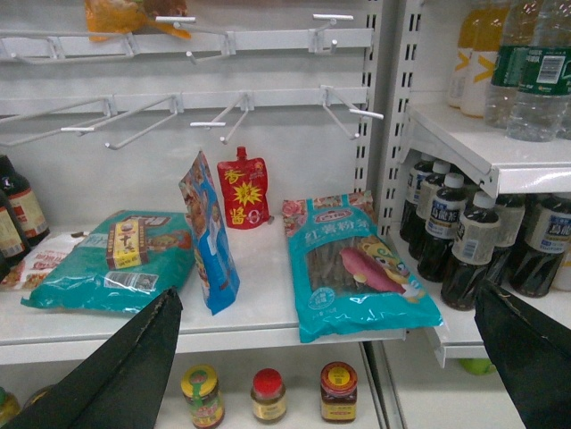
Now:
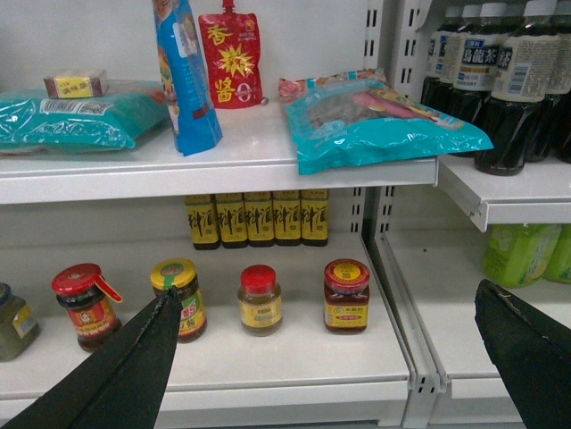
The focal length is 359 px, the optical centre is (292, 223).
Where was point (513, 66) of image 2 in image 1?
[465, 240]
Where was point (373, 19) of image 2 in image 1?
[362, 152]
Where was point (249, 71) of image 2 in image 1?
[258, 200]
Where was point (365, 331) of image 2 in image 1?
[353, 421]
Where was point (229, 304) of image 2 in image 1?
[242, 390]
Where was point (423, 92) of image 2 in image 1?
[404, 210]
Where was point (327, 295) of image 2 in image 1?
[323, 396]
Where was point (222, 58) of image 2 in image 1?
[236, 192]
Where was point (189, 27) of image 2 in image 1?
[216, 214]
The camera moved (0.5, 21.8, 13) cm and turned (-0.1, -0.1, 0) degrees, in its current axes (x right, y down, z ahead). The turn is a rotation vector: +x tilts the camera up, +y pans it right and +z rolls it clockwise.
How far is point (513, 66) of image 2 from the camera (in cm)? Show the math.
Same point in image 1: (465, 240)
Lens distortion: small
Corrected for the turn = (465, 240) rotated by (0.1, 0.1, 0) degrees = (466, 239)
Shift in y = 239 − 66 = 173 px
Pixels from centre = 239 − 223 = 16 px
Depth = (focal length × move down − pixels from centre × move ahead) / shift = (359 × 21.8 − 16 × 13) / 173 = (7826.2 − 208) / 173 = 7618.2 / 173 = 44.0 cm
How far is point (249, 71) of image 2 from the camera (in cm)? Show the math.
Same point in image 1: (258, 200)
Lens distortion: small
Corrected for the turn = (258, 200) rotated by (0.1, 0.1, 0) degrees = (259, 199)
Shift in y = 199 − 71 = 128 px
Pixels from centre = 199 − 223 = -24 px
Depth = (focal length × move down − pixels from centre × move ahead) / shift = (359 × 21.8 − (-24) × 13) / 128 = (7826.2 − (-312)) / 128 = 8138.2 / 128 = 63.6 cm
